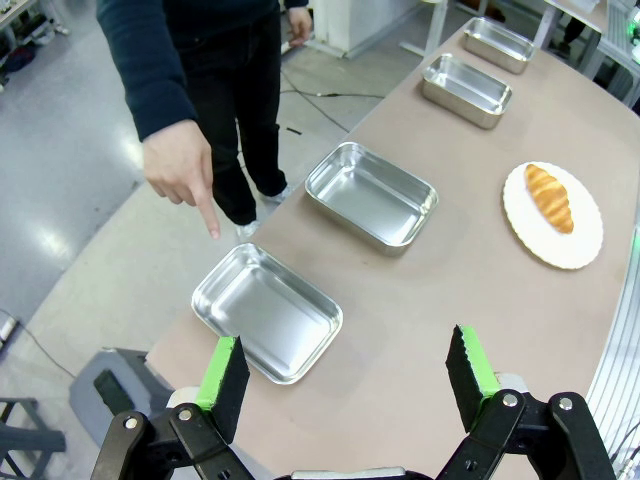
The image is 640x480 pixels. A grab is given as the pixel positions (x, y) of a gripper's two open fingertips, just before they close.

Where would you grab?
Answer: [[343, 241], [361, 219]]

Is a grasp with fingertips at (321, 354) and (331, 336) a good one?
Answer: No

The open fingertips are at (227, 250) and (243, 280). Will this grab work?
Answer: Yes

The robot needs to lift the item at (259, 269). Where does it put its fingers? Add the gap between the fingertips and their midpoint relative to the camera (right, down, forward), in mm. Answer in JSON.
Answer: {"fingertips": [[208, 343], [226, 317]], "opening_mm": 43, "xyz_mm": [-141, 117, 476]}

